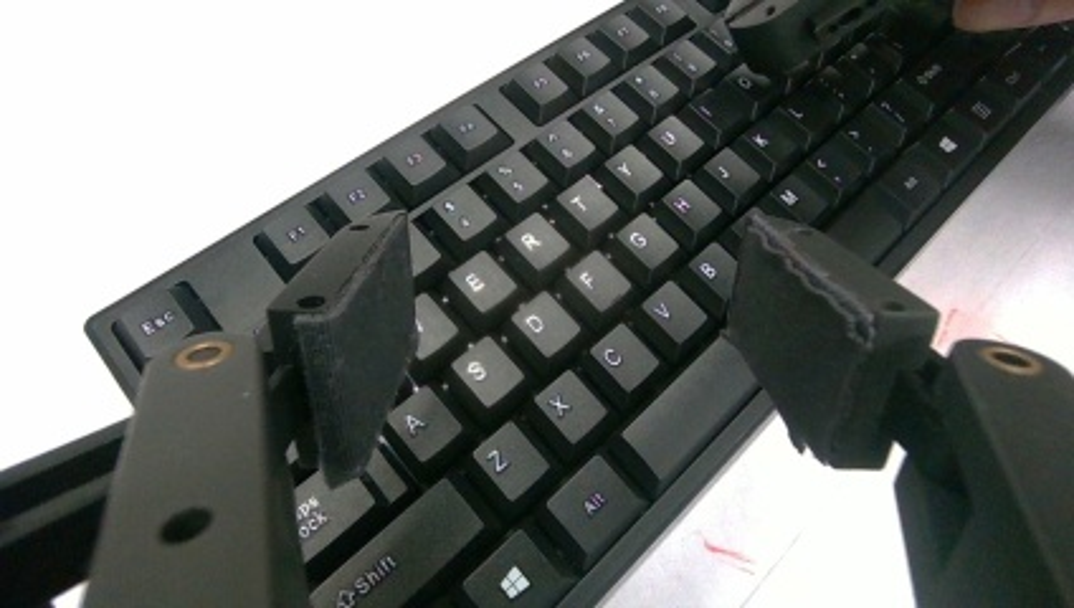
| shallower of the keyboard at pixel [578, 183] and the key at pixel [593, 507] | key |
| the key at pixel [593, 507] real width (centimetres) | 2.0 |
